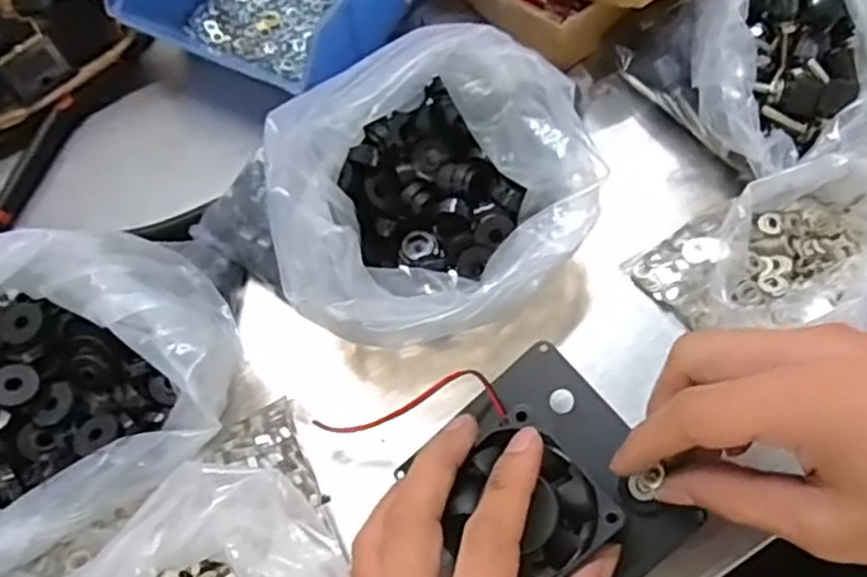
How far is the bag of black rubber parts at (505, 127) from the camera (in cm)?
31.6
